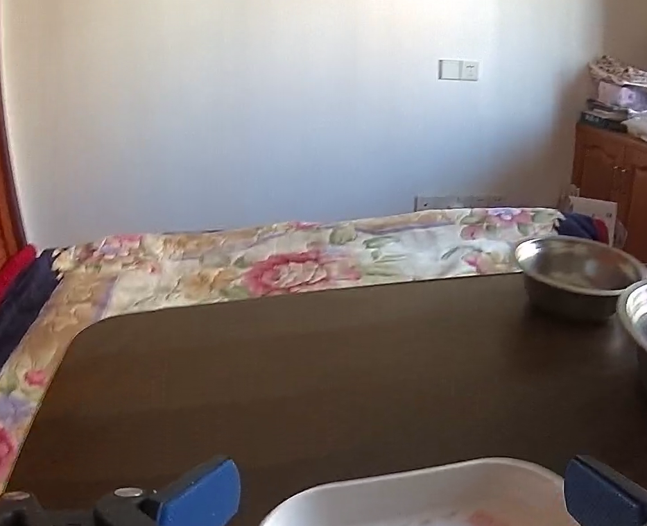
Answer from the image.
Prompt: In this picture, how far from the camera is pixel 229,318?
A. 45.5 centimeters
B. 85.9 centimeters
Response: A

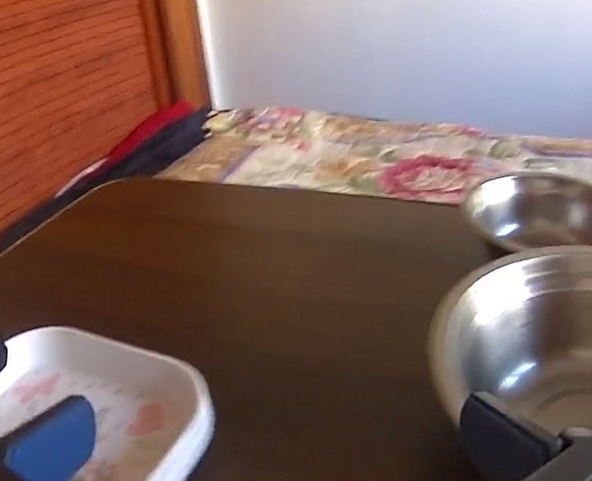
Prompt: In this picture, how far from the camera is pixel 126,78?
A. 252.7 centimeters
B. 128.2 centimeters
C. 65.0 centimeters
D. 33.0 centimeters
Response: B

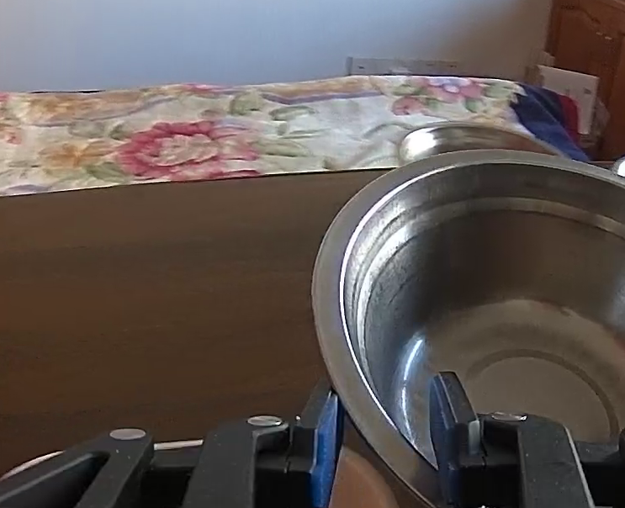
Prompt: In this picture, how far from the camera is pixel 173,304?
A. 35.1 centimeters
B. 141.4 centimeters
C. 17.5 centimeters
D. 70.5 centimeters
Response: A

